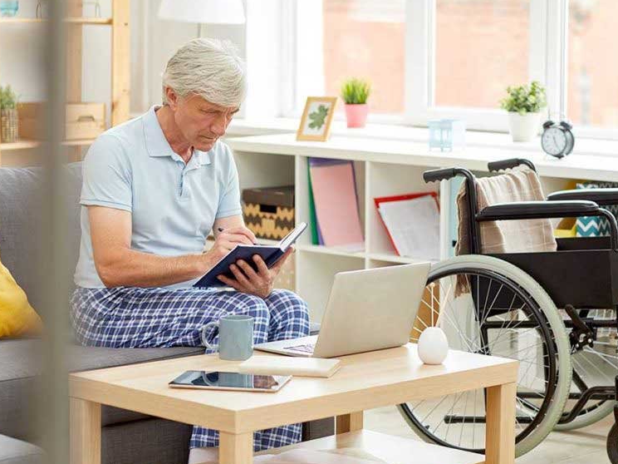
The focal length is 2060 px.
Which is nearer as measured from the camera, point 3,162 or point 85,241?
point 85,241

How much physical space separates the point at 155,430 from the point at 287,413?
1.07 meters

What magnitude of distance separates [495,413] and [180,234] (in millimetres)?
997

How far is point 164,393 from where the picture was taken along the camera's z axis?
11.2 feet

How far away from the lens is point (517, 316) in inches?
214

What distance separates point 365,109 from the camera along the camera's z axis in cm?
766

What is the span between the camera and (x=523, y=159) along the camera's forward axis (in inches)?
220

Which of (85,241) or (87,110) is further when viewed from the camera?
(85,241)

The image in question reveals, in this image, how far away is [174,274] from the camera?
4442 millimetres

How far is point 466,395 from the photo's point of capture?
5875 millimetres

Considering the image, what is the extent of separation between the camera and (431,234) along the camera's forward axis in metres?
6.67

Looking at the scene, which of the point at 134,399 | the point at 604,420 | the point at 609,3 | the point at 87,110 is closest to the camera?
the point at 87,110

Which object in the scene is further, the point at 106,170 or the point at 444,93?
the point at 444,93

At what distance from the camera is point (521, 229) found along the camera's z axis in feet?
17.5

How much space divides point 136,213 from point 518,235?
3.92 feet

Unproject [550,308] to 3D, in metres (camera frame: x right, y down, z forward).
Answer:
(0.55, 0.17, 4.68)

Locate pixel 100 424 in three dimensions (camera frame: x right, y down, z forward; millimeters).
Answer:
(-408, 377, 4038)

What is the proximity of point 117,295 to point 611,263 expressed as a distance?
1141mm

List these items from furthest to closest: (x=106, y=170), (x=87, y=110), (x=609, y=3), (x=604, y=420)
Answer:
(x=609, y=3)
(x=604, y=420)
(x=106, y=170)
(x=87, y=110)

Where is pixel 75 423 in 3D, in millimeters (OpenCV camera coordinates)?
(-423, 346, 3720)

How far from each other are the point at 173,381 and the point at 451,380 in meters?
0.56

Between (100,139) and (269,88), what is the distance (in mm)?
3883

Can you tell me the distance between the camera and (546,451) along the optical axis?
536cm
